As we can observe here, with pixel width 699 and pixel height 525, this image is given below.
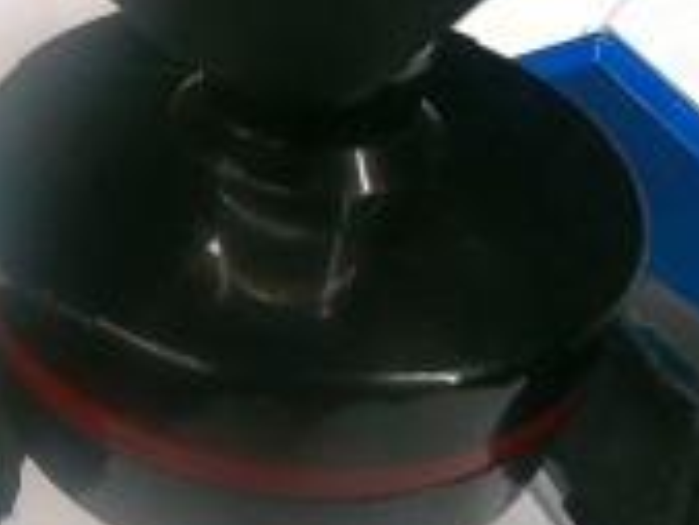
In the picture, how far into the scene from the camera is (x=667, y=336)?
8.7cm

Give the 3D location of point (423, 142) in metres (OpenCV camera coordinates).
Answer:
(0.006, -0.010, 0.078)

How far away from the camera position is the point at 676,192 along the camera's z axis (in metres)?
0.215

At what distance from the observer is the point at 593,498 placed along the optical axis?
3.61 inches

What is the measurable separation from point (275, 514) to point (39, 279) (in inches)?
1.04

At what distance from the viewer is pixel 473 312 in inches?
2.81

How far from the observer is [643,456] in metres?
0.084

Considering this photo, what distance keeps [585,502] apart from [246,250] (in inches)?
1.78

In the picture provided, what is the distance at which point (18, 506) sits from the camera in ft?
0.496

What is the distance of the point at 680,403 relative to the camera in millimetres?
80

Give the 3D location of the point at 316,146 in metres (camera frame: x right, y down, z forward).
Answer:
(-0.003, -0.009, 0.072)

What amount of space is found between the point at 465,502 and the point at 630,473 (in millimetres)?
18

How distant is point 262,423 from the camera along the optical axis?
0.065 metres

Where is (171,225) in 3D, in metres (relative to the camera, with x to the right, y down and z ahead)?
(-0.015, -0.003, 0.072)

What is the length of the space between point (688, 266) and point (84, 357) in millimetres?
162

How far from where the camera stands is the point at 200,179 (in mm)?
76

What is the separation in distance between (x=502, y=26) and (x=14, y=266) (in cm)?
22.1
